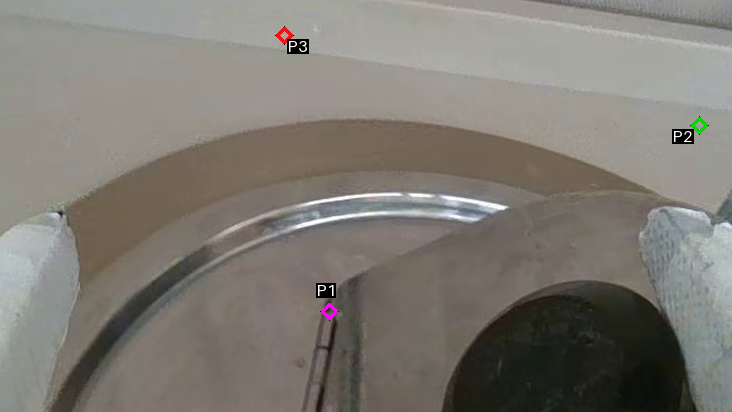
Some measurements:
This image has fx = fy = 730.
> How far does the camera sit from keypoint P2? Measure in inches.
13 in
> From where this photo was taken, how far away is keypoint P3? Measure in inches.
13 in
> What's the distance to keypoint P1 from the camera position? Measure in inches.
9 in
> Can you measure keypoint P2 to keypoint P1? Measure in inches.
8 in
